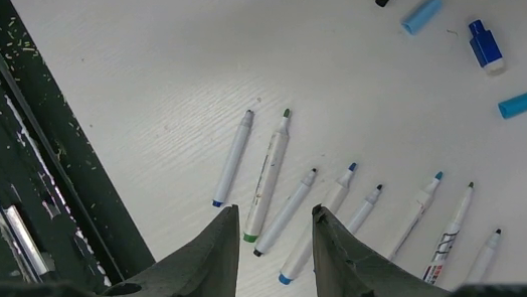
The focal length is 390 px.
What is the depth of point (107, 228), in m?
0.358
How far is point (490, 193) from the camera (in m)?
0.297
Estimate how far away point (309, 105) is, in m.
0.318
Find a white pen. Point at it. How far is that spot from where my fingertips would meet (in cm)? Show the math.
Where the fingertips would meet: at (275, 211), depth ≈ 14.9 cm
White pen: at (279, 140), depth ≈ 31.5 cm
Ahead = object depth - fingertip depth = 31.5 - 14.9 = 16.6 cm
Right of the fingertips ≈ 0.1 cm
Down from the fingertips ≈ -3.8 cm
Straight-line distance = sqrt(ahead^2 + right^2 + down^2) = sqrt(16.6^2 + 0.1^2 + (-3.8)^2) = 17.0 cm
